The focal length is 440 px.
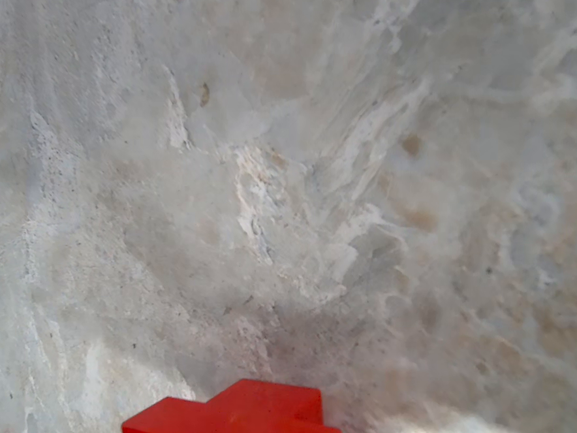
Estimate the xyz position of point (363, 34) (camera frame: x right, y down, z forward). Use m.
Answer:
(0.020, -0.042, 0.119)

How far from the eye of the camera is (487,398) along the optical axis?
0.350 feet

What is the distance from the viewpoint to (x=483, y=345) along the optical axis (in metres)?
0.107

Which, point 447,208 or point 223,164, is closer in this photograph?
point 447,208

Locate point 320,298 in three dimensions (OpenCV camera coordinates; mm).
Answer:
(10, 24, 130)

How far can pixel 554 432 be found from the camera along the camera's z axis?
3.90 inches

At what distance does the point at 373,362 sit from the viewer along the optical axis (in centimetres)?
12.3

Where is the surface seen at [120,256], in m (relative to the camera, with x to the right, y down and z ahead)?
(-0.066, 0.016, 0.176)

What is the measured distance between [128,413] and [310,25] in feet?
0.517

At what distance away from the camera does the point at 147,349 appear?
0.568 feet

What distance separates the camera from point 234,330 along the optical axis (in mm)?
149

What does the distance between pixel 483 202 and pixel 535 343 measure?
34 millimetres

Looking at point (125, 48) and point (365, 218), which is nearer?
point (365, 218)

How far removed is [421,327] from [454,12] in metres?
0.072

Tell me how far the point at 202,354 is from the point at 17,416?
5.87 inches

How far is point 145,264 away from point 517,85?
133 mm

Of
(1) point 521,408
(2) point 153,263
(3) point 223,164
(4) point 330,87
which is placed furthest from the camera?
(2) point 153,263

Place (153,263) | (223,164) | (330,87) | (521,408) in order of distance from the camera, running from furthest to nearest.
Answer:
(153,263) > (223,164) > (330,87) > (521,408)

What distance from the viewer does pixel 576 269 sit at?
0.315 feet

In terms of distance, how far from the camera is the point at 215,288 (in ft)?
0.498

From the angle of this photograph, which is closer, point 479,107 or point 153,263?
point 479,107

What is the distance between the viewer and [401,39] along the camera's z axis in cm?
11.4
